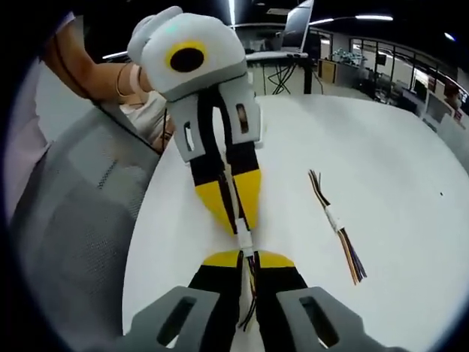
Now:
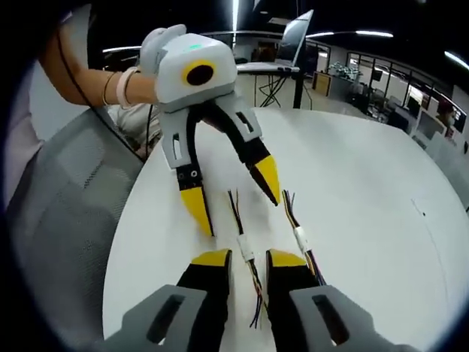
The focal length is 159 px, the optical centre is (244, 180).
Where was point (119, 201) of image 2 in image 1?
[136, 198]
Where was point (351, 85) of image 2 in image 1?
[356, 70]
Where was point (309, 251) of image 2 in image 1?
[342, 229]
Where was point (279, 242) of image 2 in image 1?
[311, 225]
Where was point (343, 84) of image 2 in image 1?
[349, 70]
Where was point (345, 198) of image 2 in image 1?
[368, 178]
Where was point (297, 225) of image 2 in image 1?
[327, 203]
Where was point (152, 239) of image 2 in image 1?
[176, 233]
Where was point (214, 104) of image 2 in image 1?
moved
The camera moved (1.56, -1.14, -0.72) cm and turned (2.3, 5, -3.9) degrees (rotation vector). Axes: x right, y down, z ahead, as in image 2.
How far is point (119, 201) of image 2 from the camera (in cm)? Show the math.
In image 1: (136, 198)
Lens distortion: too large to triangulate
Depth ≈ 21.2 cm
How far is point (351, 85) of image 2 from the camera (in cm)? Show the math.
In image 1: (356, 70)
Lens distortion: too large to triangulate
Depth ≈ 322.5 cm
